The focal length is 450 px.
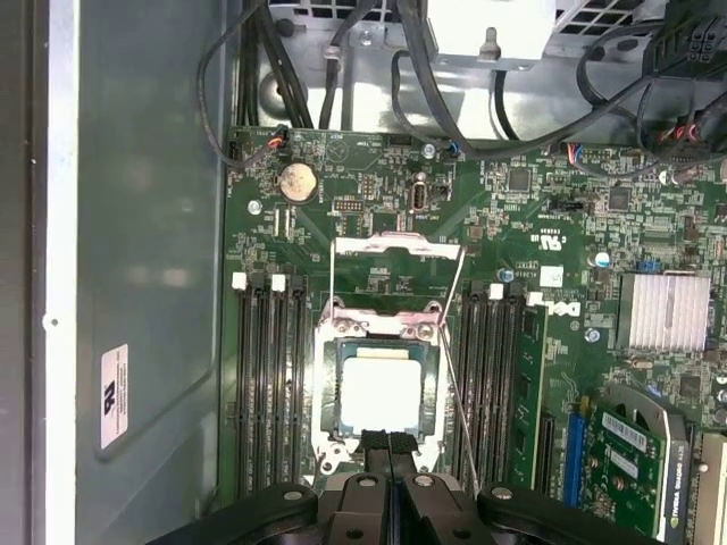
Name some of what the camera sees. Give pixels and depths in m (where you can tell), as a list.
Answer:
- cpu (381, 390): 0.250 m
- load plate (397, 241)
- motherboard (534, 204): 0.254 m

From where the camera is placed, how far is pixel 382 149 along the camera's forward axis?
0.820 ft

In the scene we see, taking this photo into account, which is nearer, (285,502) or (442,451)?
(285,502)

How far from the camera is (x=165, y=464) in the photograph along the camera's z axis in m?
0.191

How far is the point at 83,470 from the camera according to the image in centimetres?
12.8

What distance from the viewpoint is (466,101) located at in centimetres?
26.2

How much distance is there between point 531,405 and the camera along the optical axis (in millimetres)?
234

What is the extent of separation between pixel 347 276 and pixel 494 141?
112 mm

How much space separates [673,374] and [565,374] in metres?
0.065

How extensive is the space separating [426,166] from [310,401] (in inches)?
5.84

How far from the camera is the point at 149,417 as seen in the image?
0.171 meters

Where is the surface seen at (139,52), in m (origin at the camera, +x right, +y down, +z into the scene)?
(-0.073, -0.073, 0.144)

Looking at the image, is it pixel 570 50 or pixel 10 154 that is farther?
pixel 570 50

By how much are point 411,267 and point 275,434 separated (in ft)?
0.404

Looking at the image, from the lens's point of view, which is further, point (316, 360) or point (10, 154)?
point (316, 360)

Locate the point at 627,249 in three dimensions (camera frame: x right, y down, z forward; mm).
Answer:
(152, -17, 256)

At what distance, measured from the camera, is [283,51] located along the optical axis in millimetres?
251

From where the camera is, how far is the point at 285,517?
3.80 inches
